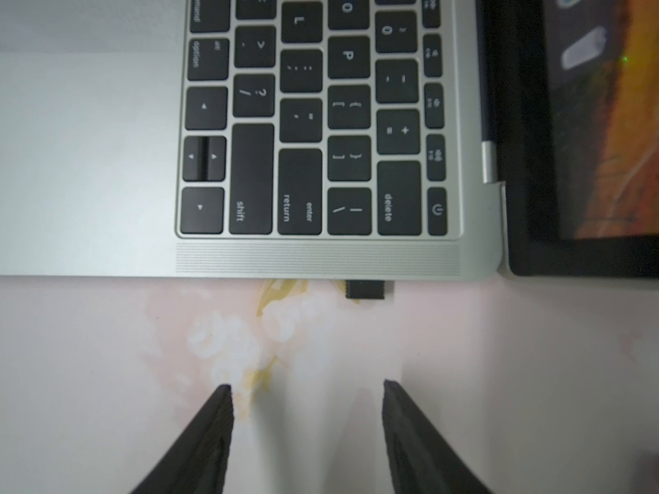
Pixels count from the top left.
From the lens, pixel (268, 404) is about 10.6 cm away.
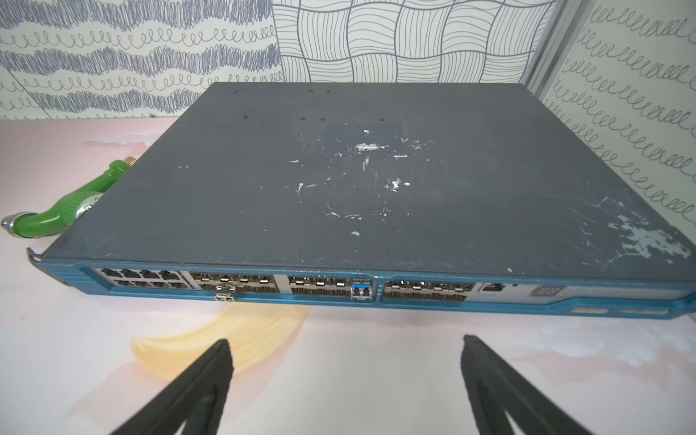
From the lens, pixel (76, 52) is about 35.0 cm away.
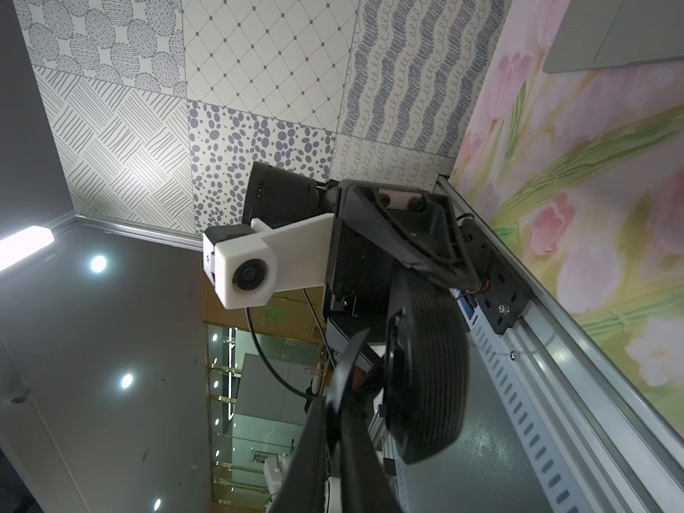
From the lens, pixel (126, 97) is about 61.0 cm away.
